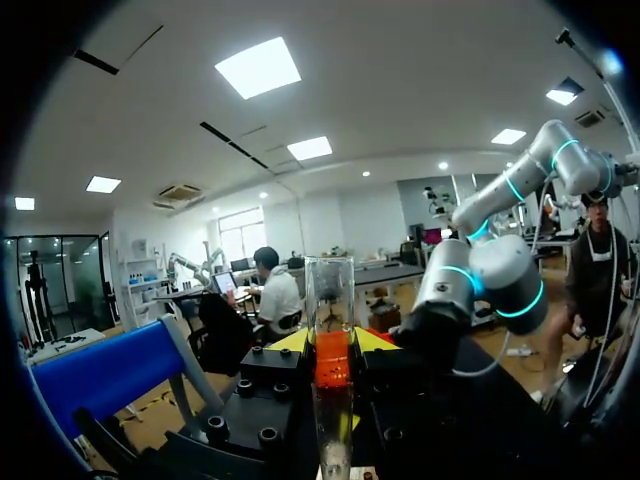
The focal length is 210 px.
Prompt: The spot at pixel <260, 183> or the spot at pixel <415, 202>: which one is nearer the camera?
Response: Weighing the spot at pixel <260, 183> against the spot at pixel <415, 202> for camera distance, the nearer is the spot at pixel <260, 183>.

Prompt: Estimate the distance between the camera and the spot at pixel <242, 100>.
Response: The distance between the lens and the spot at pixel <242, 100> is 1.58 m.

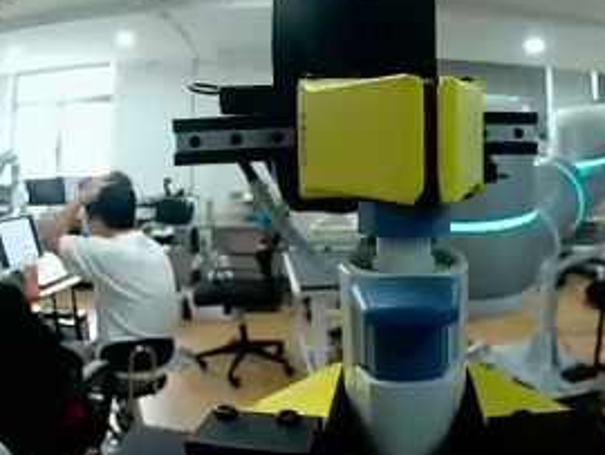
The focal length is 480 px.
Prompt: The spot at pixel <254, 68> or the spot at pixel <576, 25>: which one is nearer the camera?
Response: Weighing the spot at pixel <254, 68> against the spot at pixel <576, 25> for camera distance, the nearer is the spot at pixel <576, 25>.

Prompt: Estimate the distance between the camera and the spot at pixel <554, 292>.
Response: The distance between the lens and the spot at pixel <554, 292> is 2.33 m.

